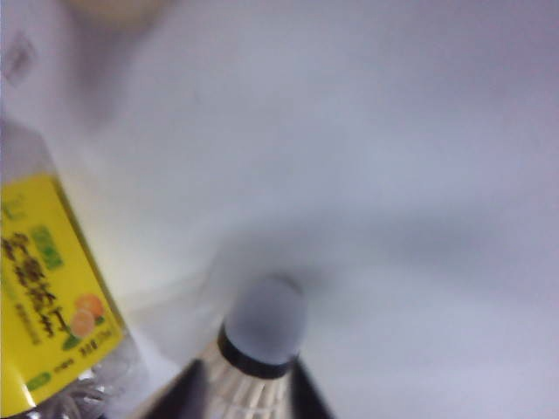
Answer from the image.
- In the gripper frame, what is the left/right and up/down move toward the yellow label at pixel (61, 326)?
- 8 centimeters left, then 4 centimeters down
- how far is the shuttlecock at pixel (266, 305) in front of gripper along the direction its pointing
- approx. 4 centimeters
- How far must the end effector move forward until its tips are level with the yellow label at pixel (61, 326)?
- approx. 5 centimeters
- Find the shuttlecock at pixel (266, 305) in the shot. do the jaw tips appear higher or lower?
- lower
